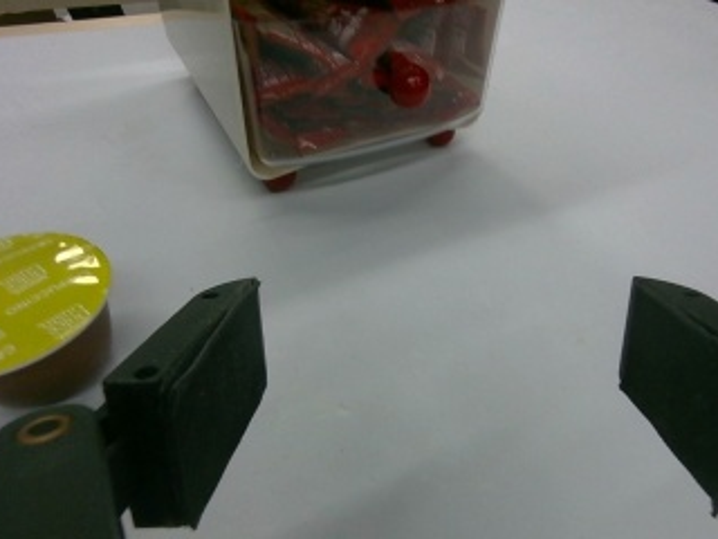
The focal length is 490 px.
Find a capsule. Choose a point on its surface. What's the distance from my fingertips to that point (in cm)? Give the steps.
Where the fingertips would meet: at (450, 297), depth ≈ 11.2 cm
Capsule: at (16, 308), depth ≈ 12.8 cm
Ahead = object depth - fingertip depth = 12.8 - 11.2 = 1.6 cm
Right of the fingertips ≈ -11.4 cm
Down from the fingertips ≈ 0.4 cm
Straight-line distance = √(ahead² + right² + down²) = √(1.6² + (-11.4)² + 0.4²) = 11.5 cm
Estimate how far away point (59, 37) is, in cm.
34.4
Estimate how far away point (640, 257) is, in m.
0.217
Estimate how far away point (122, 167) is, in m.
0.236
